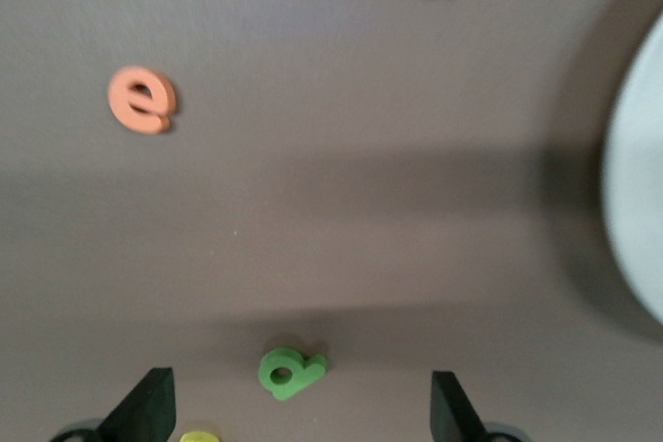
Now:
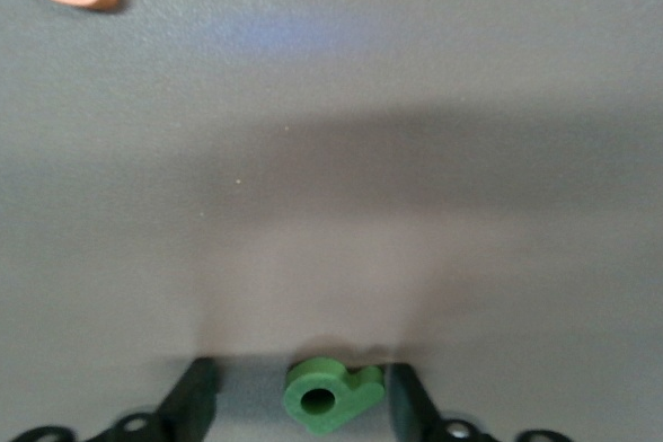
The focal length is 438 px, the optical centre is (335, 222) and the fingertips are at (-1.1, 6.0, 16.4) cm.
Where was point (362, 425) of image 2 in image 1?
[311, 393]
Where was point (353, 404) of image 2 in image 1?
[304, 378]
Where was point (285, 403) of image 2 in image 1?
[259, 376]
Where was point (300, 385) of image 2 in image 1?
[269, 364]
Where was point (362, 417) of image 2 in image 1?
[311, 387]
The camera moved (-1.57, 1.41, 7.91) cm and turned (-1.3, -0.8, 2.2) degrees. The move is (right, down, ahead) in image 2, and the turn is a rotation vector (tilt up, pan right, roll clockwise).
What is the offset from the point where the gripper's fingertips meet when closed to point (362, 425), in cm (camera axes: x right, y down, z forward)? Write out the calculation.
Same point in image 1: (311, 393)
Lens distortion: small
Corrected for the turn = (311, 393) rotated by (1.3, 0.8, -2.2) degrees = (324, 382)
Parallax in y = 382 - 425 = -43 px
Pixels from centre = 382 - 222 = 160 px
Depth = (focal length * move down - pixels from centre * move ahead) / parallax = (438 * 1.41 - 160 * 7.91) / (-43) = (617.58 - 1265.6) / (-43) = -648.02 / (-43) = 15.1 cm
Right of the camera = (x - centre x) * depth / focal length = (362 - 335) * 15.1 / 438 = 0.9 cm
Down from the camera = (y - centre y) * depth / focal length = (425 - 222) * 15.1 / 438 = 7.0 cm
From the fingertips = (right, down, depth) - fingertips = (0.9, 7.0, 15.1) - (-1.1, 6.0, 16.4) = (2.0, 1.0, -1.3) cm
Between the fingers? maybe
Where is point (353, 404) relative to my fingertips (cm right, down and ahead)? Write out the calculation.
Same point in image 1: (304, 378)
Lens distortion: small
Corrected for the turn = (304, 378) rotated by (1.3, 0.8, -2.2) degrees = (316, 368)
Parallax in x = 316 - 353 = -37 px
Pixels from centre = 316 - 335 = -19 px
Depth = (focal length * move right - pixels from centre * move ahead) / parallax = (438 * (-1.57) - (-19) * 7.91) / (-37) = (-687.66 - (-150.29)) / (-37) = -537.37 / (-37) = 14.5 cm
Right of the camera = (x - centre x) * depth / focal length = (353 - 335) * 14.5 / 438 = 0.6 cm
Down from the camera = (y - centre y) * depth / focal length = (404 - 222) * 14.5 / 438 = 6.0 cm
From the fingertips = (right, down, depth) - fingertips = (0.6, 6.0, 14.5) - (-1.1, 6.0, 16.4) = (1.7, 0.0, -1.9) cm
Between the fingers? yes
